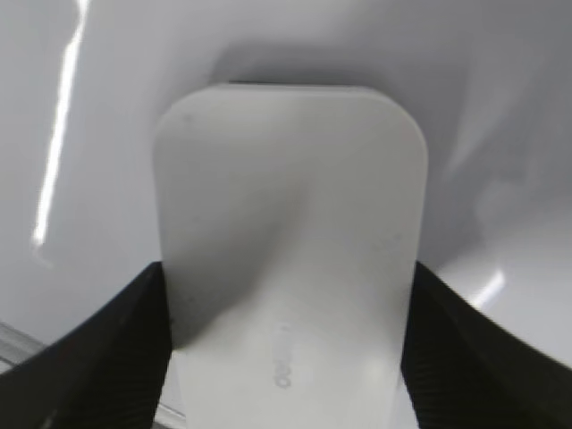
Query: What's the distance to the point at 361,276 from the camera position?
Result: 10.6 centimetres.
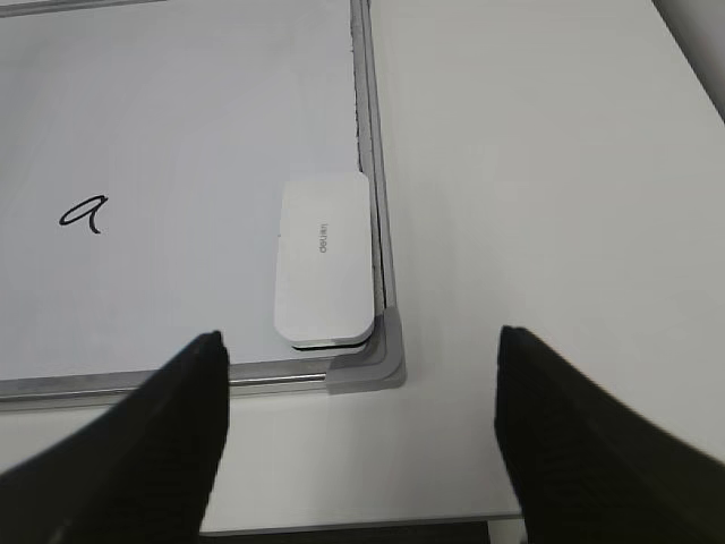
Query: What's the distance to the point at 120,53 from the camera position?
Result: 53.0 centimetres.
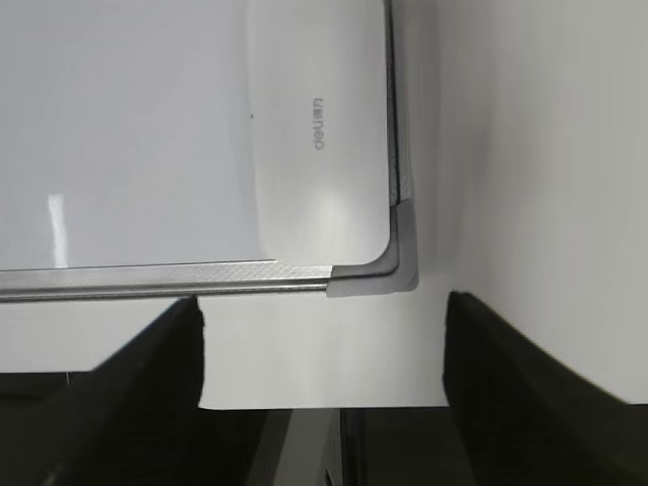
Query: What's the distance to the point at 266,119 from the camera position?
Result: 23.7 centimetres.
